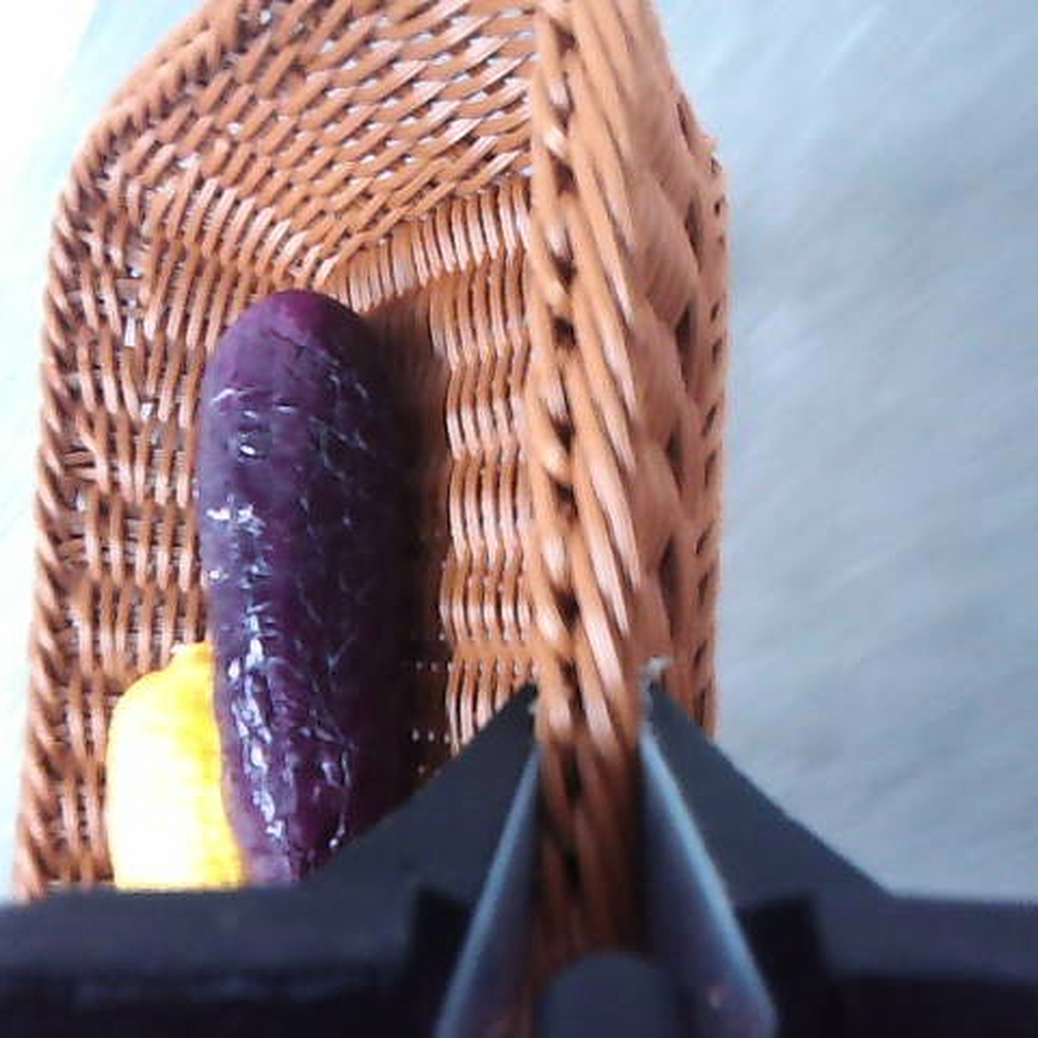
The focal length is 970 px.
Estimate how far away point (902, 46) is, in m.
0.397
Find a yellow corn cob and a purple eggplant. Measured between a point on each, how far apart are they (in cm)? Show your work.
Yellow corn cob: at (169, 781), depth ≈ 20.8 cm
Purple eggplant: at (305, 587), depth ≈ 20.2 cm
Difference in the image plane ≈ 5.2 cm
Depth difference = 20.8 − 20.2 = 0.6 cm
Distance = √(difference in the image plane² + depth difference²) = √(5.2² + 0.6²) = 5.2 cm
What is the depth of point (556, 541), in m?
0.117
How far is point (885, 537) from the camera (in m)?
0.337
